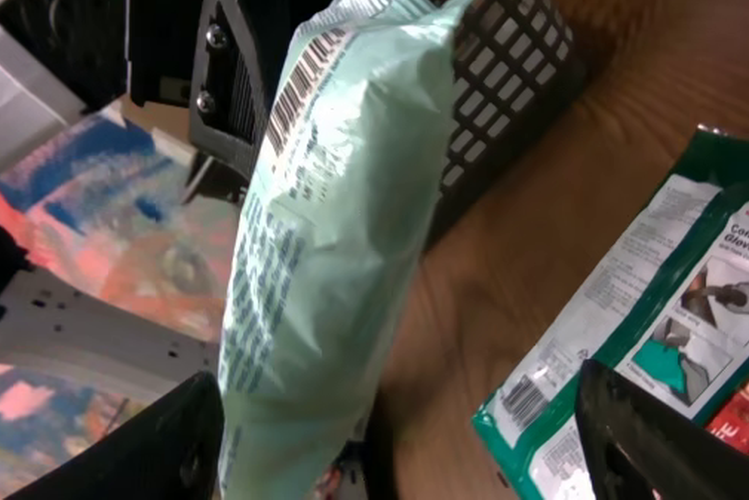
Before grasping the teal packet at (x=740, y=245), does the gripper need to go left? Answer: nope
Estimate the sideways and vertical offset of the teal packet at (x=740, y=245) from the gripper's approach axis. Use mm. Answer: It's 218 mm right and 60 mm down in the gripper's frame.
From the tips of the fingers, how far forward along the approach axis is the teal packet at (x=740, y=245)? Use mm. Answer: The teal packet at (x=740, y=245): 196 mm.
